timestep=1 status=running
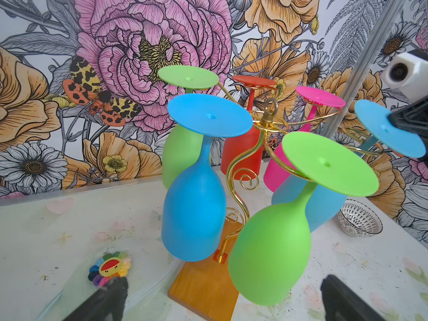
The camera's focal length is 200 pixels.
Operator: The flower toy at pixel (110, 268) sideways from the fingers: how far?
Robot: The left/right displacement of the flower toy at pixel (110, 268) relative to the tool tip is 20.9cm to the left.
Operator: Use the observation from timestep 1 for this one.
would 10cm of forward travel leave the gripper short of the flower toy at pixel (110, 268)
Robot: Yep.
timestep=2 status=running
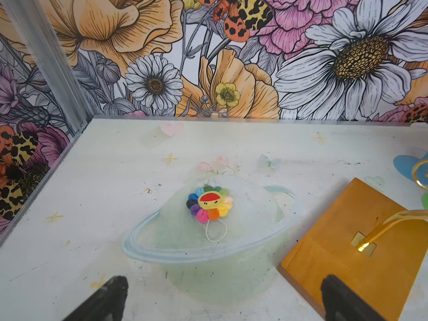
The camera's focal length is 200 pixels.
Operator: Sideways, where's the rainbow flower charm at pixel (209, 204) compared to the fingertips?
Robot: Seen from the wrist camera, the rainbow flower charm at pixel (209, 204) is offset from the fingertips by 1.8cm to the left.
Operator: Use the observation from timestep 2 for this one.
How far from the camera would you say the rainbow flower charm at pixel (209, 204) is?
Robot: The rainbow flower charm at pixel (209, 204) appears at a camera distance of 30.5cm.
